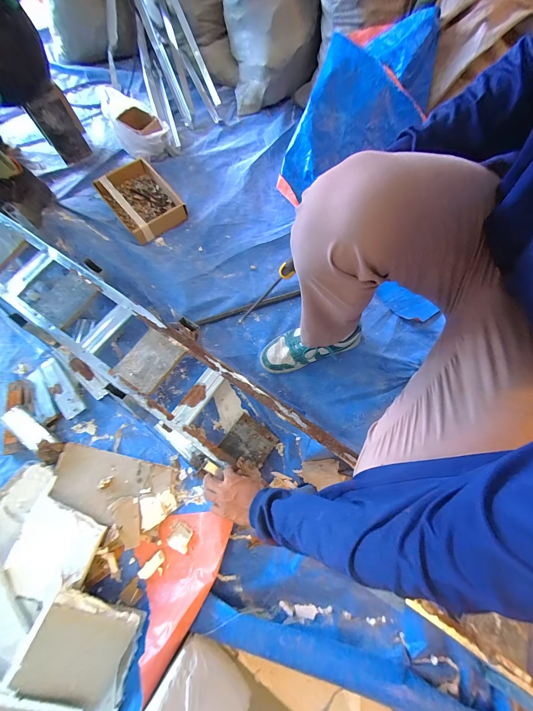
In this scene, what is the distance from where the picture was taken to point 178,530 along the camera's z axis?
23.45 inches

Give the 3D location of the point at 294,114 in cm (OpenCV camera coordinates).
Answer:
(11.5, -100.5, 113.0)

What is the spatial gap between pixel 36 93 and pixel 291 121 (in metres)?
0.87

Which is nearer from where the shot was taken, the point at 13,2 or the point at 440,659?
the point at 440,659

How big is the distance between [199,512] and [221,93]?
1.62 metres

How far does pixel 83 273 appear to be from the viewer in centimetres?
72.9

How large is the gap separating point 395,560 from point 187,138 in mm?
1394

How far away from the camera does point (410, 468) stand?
316 mm

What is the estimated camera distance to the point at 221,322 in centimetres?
78.6

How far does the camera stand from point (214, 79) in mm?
1146

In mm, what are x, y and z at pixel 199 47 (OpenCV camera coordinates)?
(-265, -1227, 1079)

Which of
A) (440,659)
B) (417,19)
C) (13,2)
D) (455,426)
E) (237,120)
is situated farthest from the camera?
(237,120)

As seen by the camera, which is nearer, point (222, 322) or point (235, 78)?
point (222, 322)

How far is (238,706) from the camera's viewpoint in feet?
1.44

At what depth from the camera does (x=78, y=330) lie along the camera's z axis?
31.51 inches

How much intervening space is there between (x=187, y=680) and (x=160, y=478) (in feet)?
1.08

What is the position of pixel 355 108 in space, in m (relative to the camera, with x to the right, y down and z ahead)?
(0.291, -0.807, 0.886)

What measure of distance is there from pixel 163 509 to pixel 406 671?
541mm

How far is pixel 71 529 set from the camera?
56.3cm

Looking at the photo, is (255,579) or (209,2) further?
(209,2)

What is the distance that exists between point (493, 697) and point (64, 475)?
965 mm

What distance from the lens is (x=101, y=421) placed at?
2.289ft

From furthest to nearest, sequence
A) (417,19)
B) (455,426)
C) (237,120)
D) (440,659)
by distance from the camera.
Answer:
(237,120) → (417,19) → (440,659) → (455,426)
